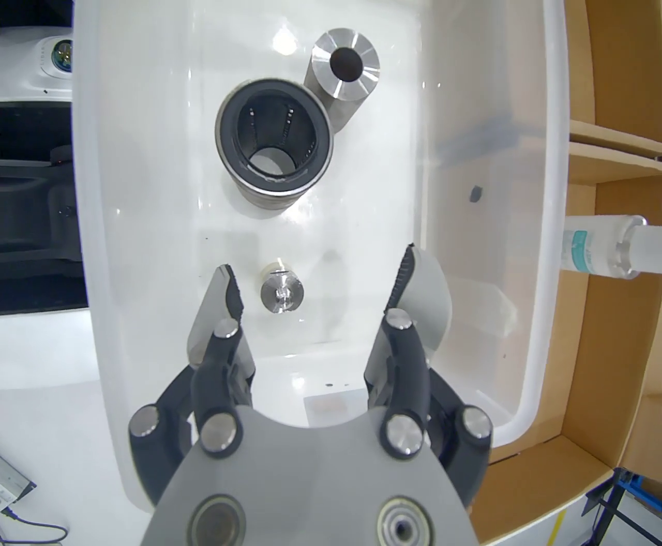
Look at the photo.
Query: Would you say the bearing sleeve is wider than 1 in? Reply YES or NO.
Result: YES
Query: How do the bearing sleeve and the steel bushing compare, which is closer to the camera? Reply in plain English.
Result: Depth-wise, of the bearing sleeve and the steel bushing, the nearer is the steel bushing.
